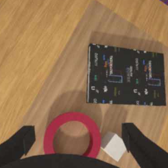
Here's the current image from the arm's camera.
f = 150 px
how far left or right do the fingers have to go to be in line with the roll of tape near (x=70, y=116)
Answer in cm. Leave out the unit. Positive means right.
-2.4

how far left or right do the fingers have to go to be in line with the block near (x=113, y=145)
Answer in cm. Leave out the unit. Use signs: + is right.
5.7

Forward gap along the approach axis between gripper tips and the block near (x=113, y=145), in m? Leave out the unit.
0.143

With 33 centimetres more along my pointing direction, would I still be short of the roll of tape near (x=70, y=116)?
No.

